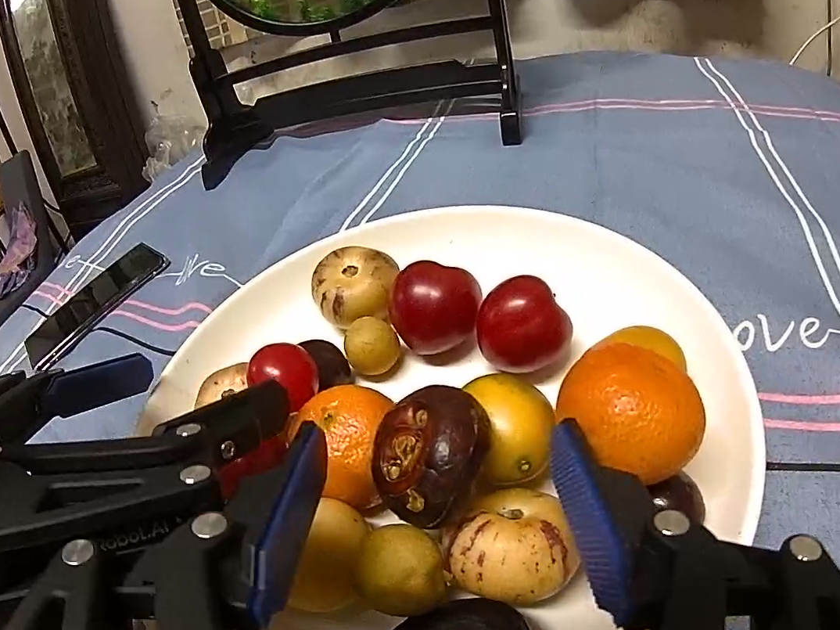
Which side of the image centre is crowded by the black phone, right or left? left
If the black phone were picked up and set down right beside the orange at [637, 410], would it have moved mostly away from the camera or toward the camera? toward the camera
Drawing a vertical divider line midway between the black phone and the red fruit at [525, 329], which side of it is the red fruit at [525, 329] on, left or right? right
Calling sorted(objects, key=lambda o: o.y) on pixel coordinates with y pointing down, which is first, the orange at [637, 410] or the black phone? the black phone
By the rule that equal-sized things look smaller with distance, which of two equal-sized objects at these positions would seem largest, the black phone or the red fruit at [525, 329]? the red fruit
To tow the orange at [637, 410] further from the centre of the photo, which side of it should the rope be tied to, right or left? right
